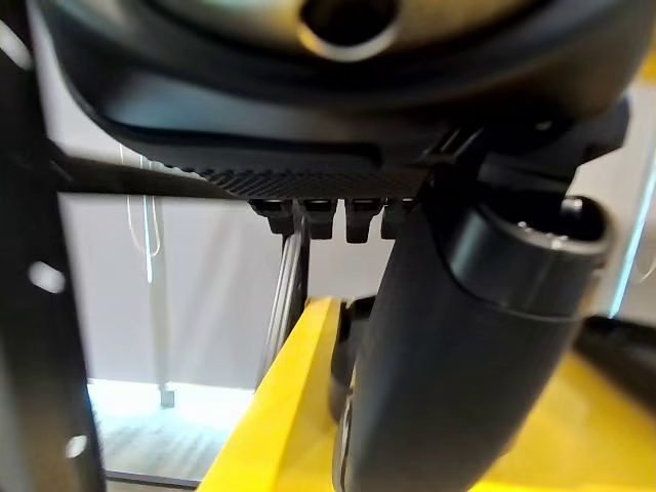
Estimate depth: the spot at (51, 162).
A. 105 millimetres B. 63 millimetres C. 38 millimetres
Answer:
A. 105 millimetres
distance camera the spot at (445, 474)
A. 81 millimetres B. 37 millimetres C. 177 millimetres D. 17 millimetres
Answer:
A. 81 millimetres
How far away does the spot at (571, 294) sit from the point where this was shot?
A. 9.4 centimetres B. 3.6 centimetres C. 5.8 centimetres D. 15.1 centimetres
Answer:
C. 5.8 centimetres
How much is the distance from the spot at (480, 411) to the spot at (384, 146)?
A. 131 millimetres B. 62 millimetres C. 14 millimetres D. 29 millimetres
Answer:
B. 62 millimetres
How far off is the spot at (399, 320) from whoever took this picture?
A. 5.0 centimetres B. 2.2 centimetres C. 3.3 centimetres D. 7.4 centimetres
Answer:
D. 7.4 centimetres
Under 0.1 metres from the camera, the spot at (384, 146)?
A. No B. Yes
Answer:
B. Yes
